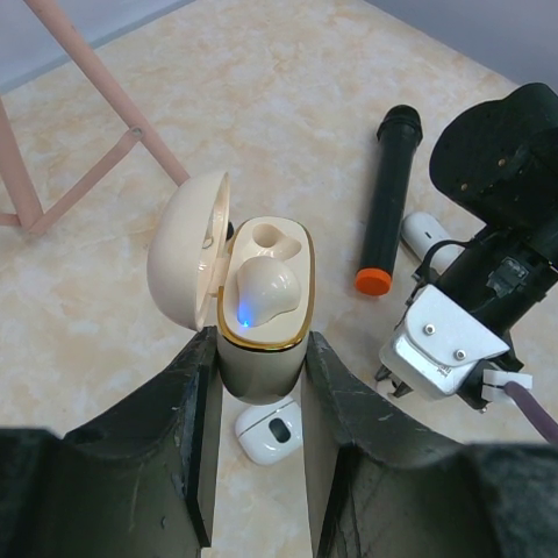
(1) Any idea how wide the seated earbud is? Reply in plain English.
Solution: 0.014 metres wide.
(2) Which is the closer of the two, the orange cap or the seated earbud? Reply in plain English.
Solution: The seated earbud is nearer.
